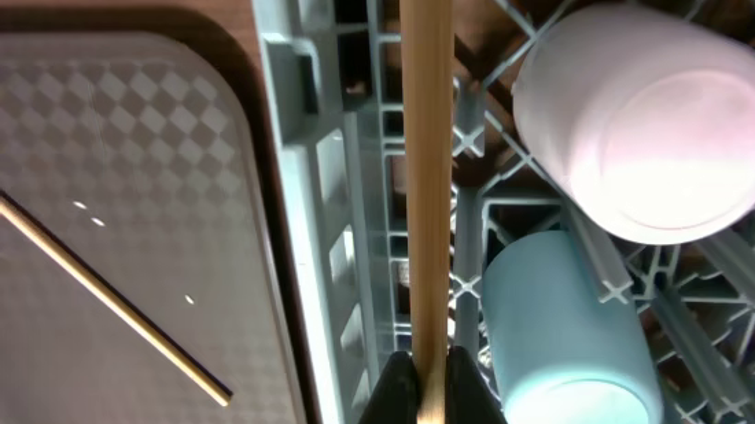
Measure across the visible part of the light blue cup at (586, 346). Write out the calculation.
Physical span: about 6.0 cm
Edge pixels: (494, 371), (641, 332)
Apparent span = sqrt((641 - 494)^2 + (371 - 332)^2) = 152 px
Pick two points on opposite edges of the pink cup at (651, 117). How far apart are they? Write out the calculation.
Physical span: about 5.8 cm
Edge pixels: (606, 229), (690, 25)
Apparent span = sqrt((690 - 606)^2 + (229 - 25)^2) = 221 px
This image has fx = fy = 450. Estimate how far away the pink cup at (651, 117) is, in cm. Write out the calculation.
Distance from the camera = focal length * physical span / apparent span = 450 * 5.8 / 221 = 11.8 cm
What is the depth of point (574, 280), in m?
0.187
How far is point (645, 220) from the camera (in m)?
0.125
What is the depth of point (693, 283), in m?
0.240
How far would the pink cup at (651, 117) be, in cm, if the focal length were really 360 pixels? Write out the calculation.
Distance from the camera = focal length * physical span / apparent span = 360 * 5.8 / 221 = 9.4 cm
